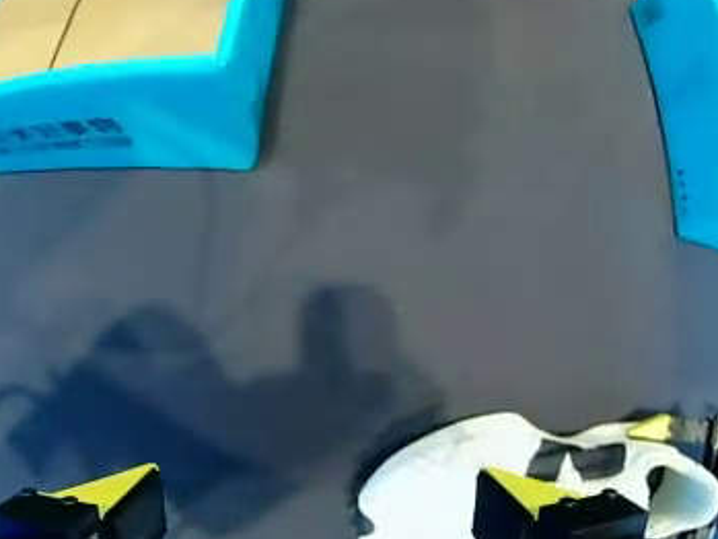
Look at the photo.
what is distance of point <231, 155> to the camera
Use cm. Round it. 29 centimetres
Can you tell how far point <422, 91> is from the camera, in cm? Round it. 34 centimetres
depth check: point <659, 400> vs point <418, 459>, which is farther Point <659, 400>
